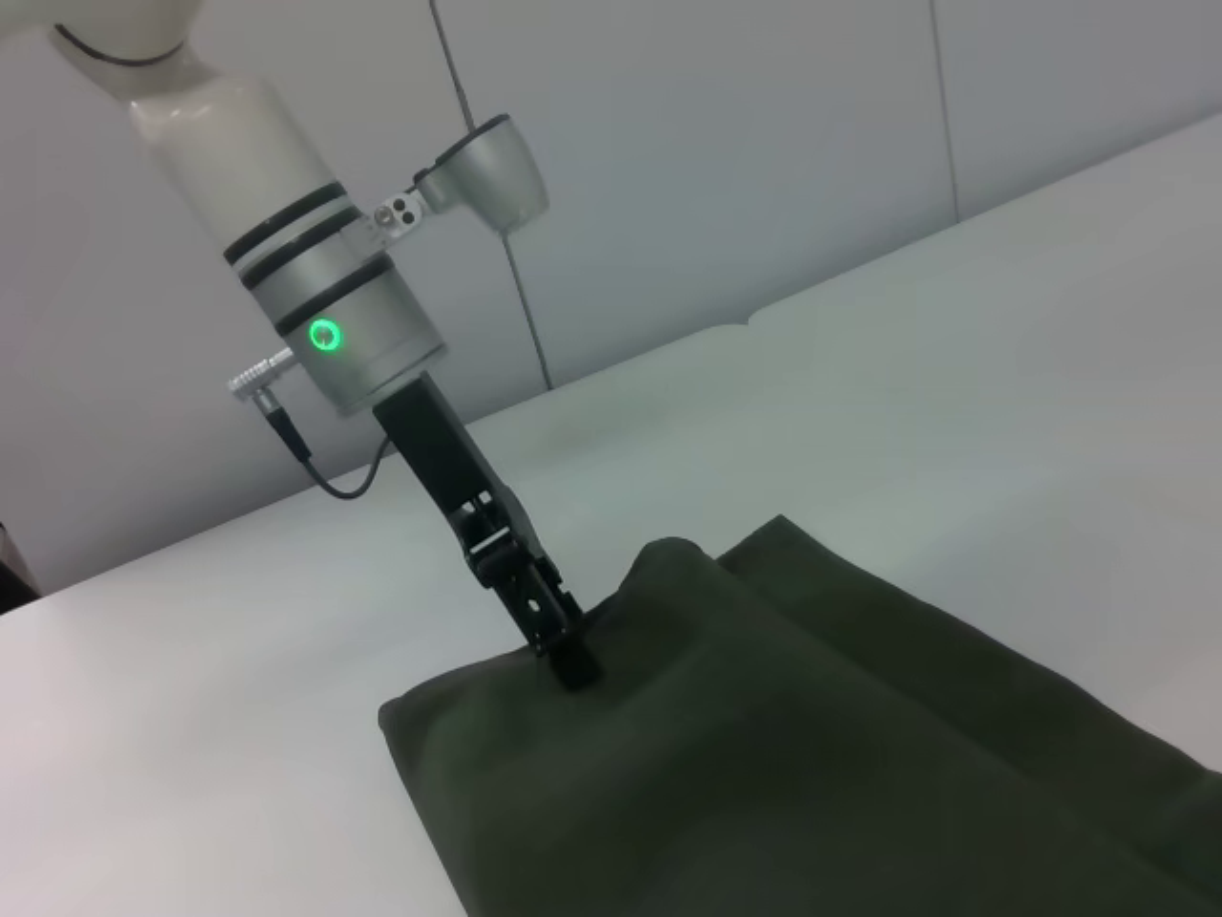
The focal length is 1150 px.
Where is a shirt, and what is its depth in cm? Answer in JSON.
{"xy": [802, 763], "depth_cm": 44.9}
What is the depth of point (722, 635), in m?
0.534
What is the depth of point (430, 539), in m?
0.714
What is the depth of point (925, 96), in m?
0.937
